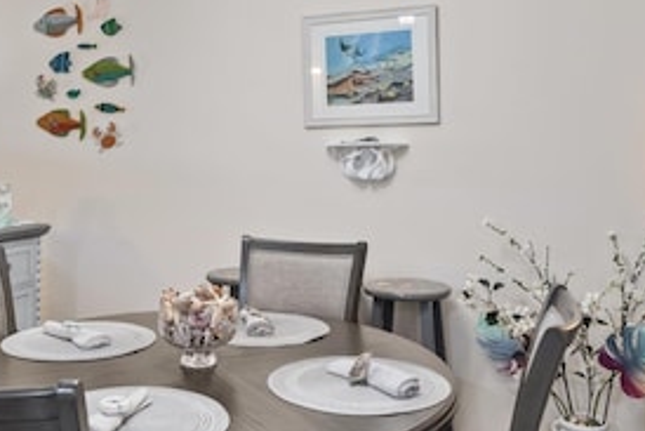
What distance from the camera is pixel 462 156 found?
122 inches

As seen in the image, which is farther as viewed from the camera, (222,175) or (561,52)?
(222,175)

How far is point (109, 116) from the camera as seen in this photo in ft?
12.0

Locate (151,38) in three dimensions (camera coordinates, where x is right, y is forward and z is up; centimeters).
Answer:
(-81, 355, 83)

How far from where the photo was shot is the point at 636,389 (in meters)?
2.68

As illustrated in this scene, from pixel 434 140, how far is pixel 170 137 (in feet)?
4.02

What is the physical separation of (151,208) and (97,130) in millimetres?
482

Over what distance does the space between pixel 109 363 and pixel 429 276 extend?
5.23 feet

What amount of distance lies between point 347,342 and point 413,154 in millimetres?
1226

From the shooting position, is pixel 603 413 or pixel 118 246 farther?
pixel 118 246

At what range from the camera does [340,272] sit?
259cm

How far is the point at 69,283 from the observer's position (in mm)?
3805

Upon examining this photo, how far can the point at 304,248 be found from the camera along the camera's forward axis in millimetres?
2659

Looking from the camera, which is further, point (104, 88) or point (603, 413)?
point (104, 88)

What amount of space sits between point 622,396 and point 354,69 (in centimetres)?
161

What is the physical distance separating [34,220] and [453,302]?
7.02 feet

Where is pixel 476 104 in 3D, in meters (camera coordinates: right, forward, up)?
(0.60, 3.07, 0.44)

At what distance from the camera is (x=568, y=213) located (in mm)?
2987

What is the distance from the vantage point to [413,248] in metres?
3.20

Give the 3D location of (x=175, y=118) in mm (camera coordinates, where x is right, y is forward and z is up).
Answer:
(-688, 3532, 452)

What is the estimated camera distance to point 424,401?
165 cm
